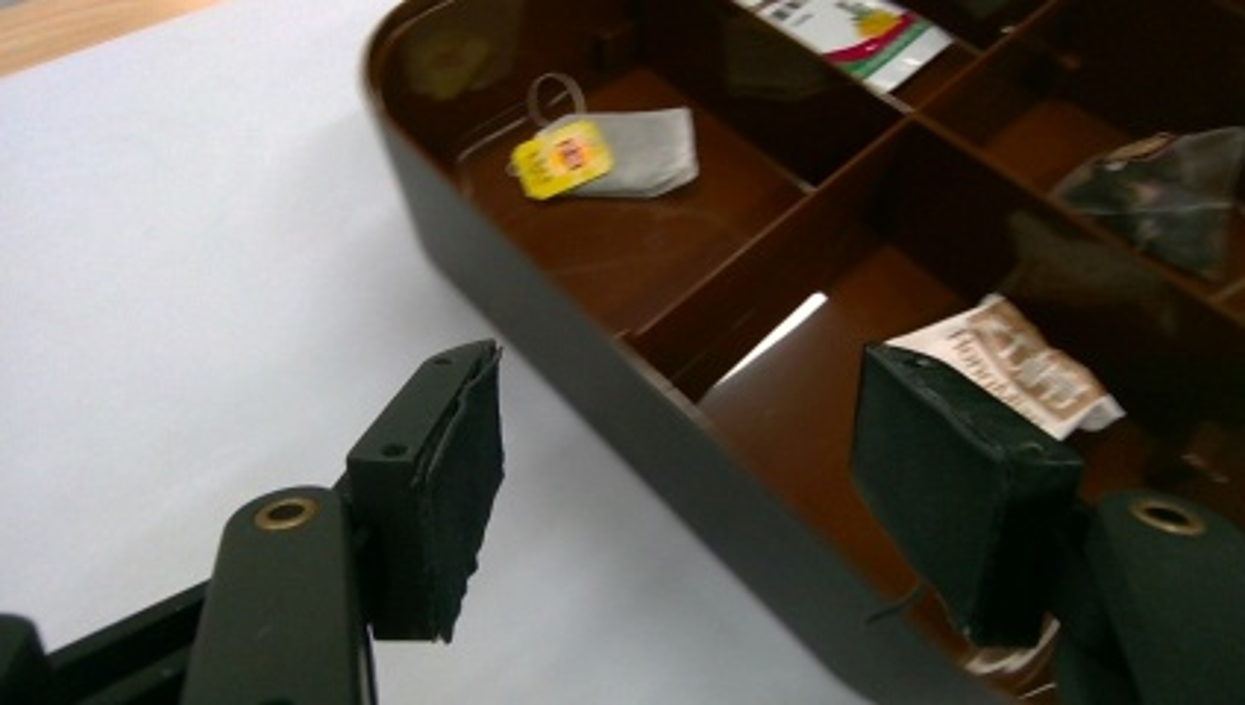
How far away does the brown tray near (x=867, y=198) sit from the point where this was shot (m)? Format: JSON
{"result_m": 0.210}
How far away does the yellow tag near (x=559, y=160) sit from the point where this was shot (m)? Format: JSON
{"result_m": 0.229}
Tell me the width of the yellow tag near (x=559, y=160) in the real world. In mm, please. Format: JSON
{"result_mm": 32}
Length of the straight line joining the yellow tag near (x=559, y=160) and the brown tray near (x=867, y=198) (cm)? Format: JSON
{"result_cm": 10.7}
